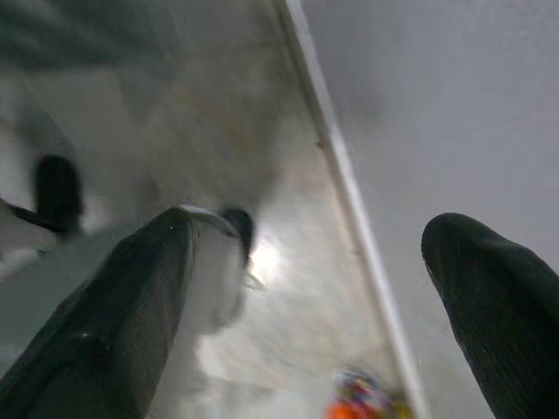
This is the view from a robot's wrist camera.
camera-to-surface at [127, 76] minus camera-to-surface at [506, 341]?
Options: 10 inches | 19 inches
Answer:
19 inches
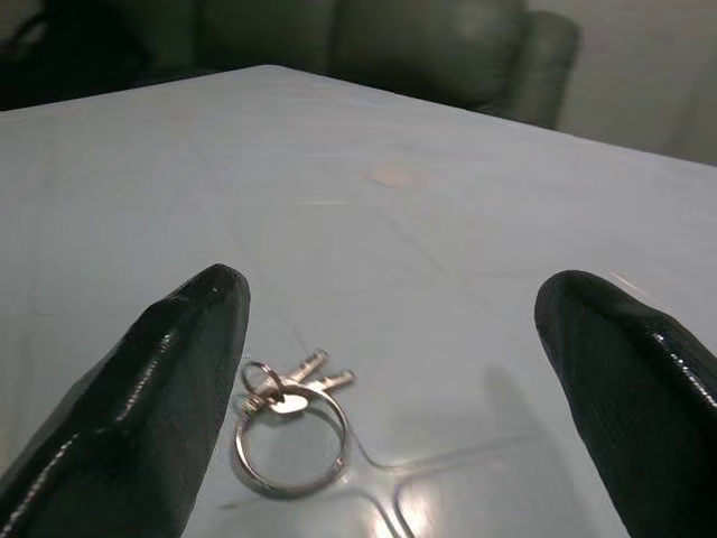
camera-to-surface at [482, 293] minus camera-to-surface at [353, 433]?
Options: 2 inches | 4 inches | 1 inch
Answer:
4 inches
